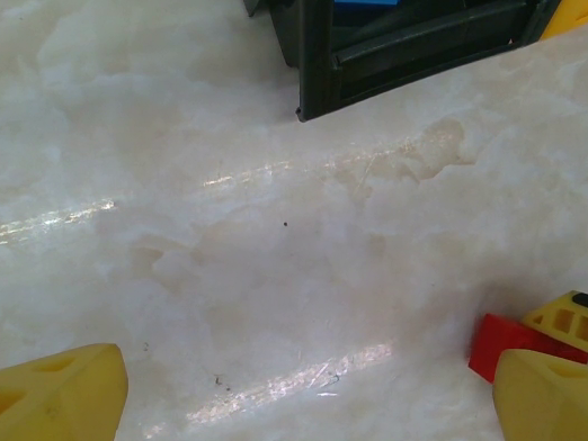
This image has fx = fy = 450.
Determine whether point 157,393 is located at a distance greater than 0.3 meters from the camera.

no

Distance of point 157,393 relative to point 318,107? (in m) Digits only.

0.144

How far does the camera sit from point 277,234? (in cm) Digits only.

20.8

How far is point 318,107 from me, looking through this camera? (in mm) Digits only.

169

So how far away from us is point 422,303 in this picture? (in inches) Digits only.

9.2

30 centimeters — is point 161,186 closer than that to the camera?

yes

